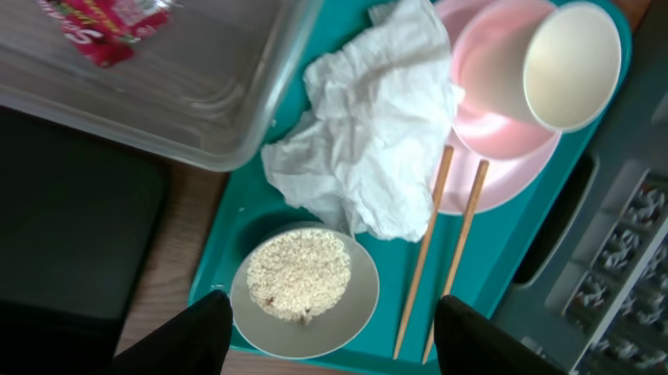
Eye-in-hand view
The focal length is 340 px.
The in-plane displacement between the gripper axis and the grey bowl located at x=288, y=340 amounts to 0.04 metres left and 0.18 metres down.
To grasp the teal tray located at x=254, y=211, the jaws have to slide left.
Only counting the approach direction, the grey bowl is forward of the fingertip plane by 0.14 metres.
The teal tray lies ahead of the gripper tips, along the gripper axis, by 0.18 metres.
